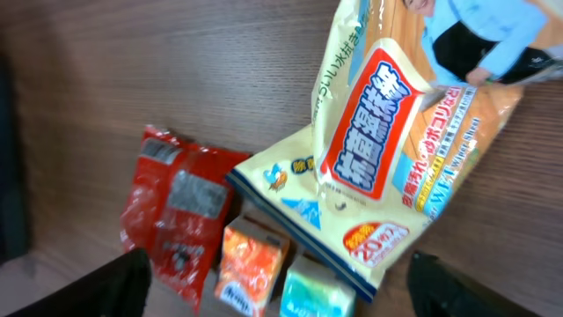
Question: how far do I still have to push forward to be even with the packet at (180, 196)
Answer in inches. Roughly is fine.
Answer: Around 5 inches to go.

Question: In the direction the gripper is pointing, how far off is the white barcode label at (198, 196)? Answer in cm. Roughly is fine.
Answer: 13 centimeters.

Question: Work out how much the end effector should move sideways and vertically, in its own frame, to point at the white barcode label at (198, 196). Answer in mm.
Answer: Move the gripper 68 millimeters left and 57 millimeters down.

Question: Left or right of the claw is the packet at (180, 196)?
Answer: For the packet at (180, 196), it's left.

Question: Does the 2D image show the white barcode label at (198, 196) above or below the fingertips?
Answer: In the 2D image, the white barcode label at (198, 196) is above the fingertips.

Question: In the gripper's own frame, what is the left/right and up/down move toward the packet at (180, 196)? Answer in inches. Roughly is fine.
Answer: The sideways and vertical offset from the gripper's axis to the packet at (180, 196) is 3 inches left and 2 inches down.

